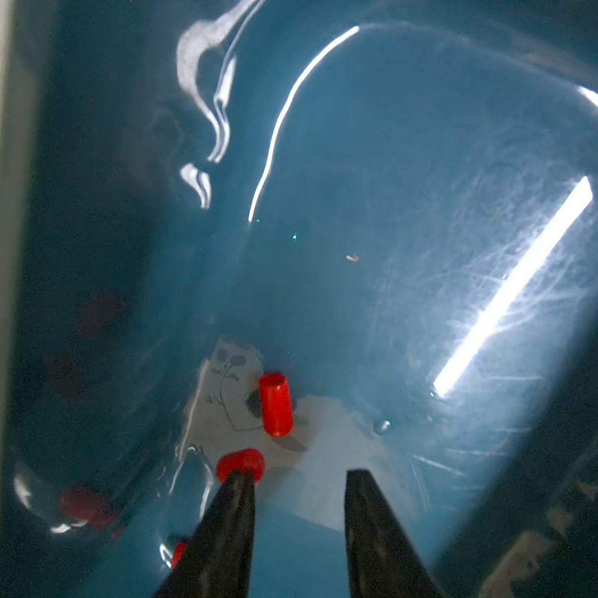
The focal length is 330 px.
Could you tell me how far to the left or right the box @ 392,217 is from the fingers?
right: 28 mm
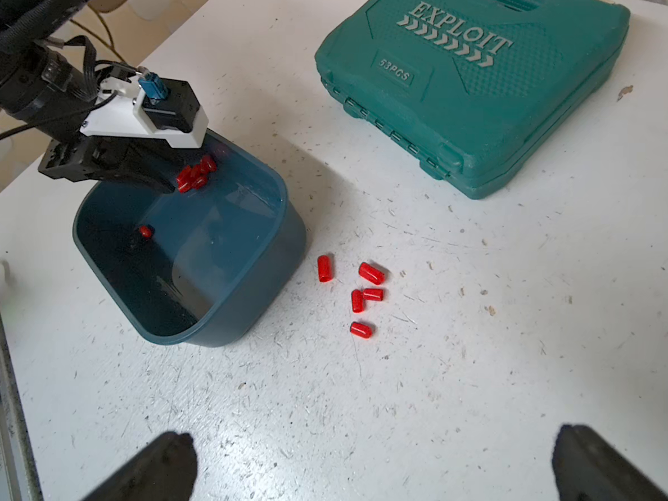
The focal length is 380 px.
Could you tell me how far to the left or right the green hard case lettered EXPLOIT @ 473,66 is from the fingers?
right: 90 mm
